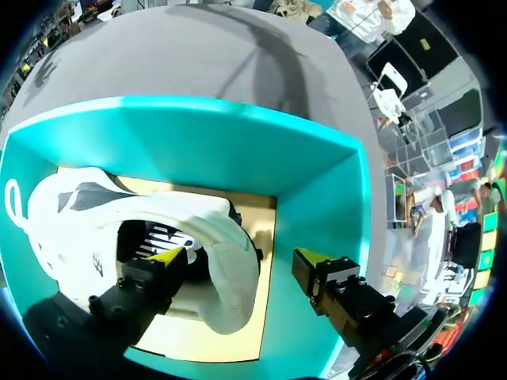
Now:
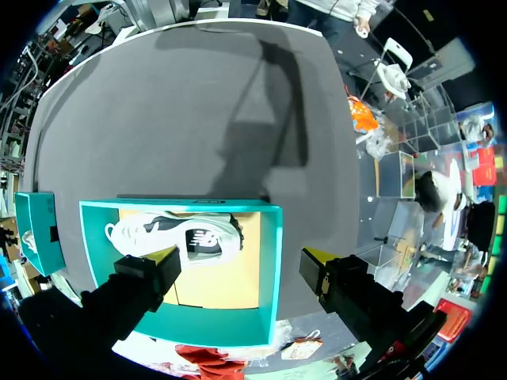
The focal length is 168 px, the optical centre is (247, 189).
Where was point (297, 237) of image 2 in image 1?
hidden
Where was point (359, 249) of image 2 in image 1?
hidden
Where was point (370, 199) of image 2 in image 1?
hidden
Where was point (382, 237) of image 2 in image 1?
hidden
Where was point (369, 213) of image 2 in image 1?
hidden
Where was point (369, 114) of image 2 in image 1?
hidden
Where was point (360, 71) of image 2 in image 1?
hidden
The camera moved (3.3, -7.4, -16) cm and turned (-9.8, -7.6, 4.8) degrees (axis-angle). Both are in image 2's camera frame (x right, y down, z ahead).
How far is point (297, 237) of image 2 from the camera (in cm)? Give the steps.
Same point in image 1: hidden, so can't triangulate
Depth ≈ 37.6 cm
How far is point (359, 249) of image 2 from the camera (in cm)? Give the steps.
Same point in image 1: hidden, so can't triangulate
Depth ≈ 124.8 cm
